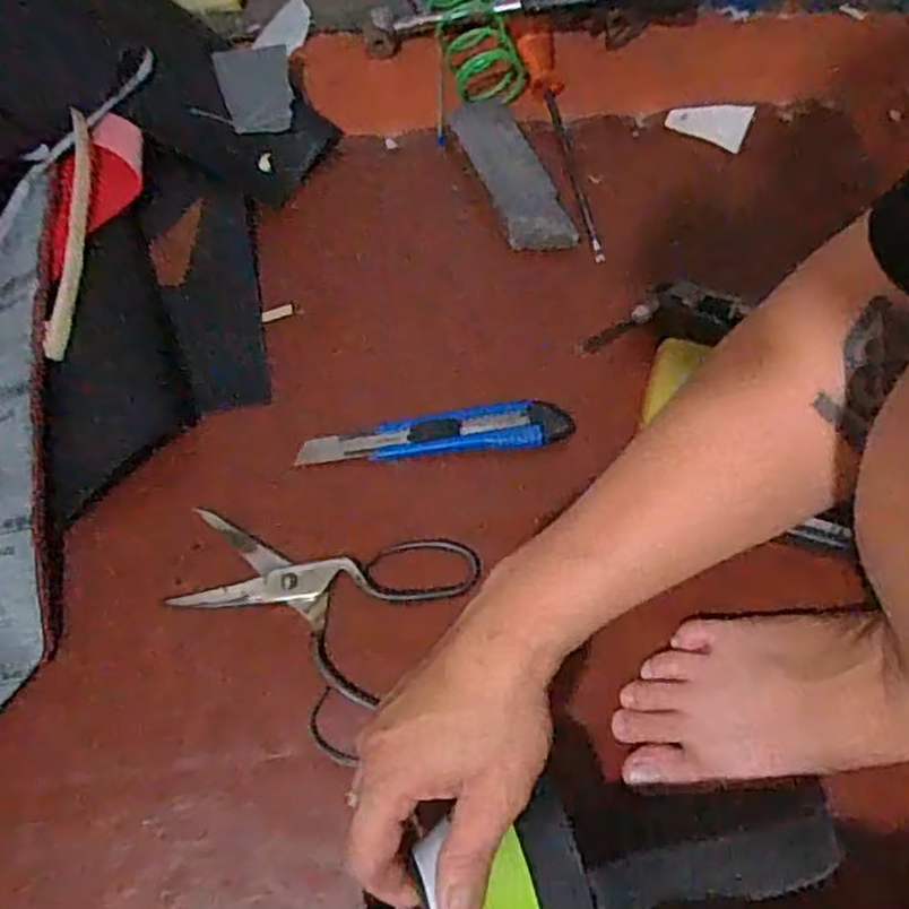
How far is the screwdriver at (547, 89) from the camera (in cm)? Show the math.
Edges: (526, 18), (604, 259)
Actual span parallel to the image plane ≈ 20.1 cm
Span in pixels = sqrt((604 - 526)^2 + (259 - 18)^2) = 253 px
Focal length ≈ 810 px
Distance from the camera = focal length * actual span / span in pixels = 810 * 20.1 / 253 = 64.4 cm
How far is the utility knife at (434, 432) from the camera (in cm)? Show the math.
Edges: (301, 446), (575, 423)
Actual span parallel to the image plane ≈ 18.7 cm
Span in pixels = sqrt((575 - 301)^2 + (446 - 423)^2) = 275 px
Distance from the camera = focal length * actual span / span in pixels = 810 * 18.7 / 275 = 55.1 cm
